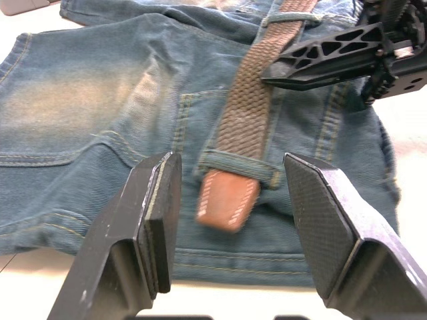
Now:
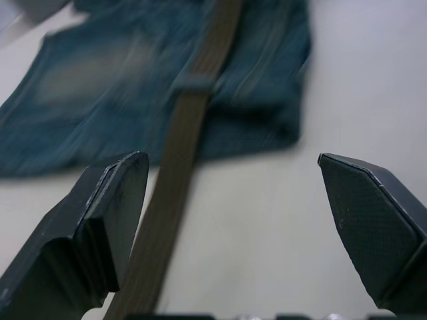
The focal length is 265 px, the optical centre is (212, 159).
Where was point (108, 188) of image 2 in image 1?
on the gripper
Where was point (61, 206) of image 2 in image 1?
on the gripper
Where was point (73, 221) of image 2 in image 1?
on the gripper
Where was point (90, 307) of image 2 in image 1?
on the gripper
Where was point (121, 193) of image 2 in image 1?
on the gripper
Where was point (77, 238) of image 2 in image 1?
on the gripper
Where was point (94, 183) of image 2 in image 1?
on the gripper
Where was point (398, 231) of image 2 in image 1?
on the gripper
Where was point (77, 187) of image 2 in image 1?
on the gripper
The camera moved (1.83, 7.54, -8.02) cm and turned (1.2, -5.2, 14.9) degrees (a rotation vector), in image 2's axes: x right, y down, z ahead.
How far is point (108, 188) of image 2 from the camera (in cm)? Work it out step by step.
Same point in image 1: it moves with the camera, so can't triangulate
Depth by eye: about 6.5 cm
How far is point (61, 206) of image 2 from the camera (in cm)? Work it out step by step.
Same point in image 1: it moves with the camera, so can't triangulate
Depth by eye: about 6.1 cm
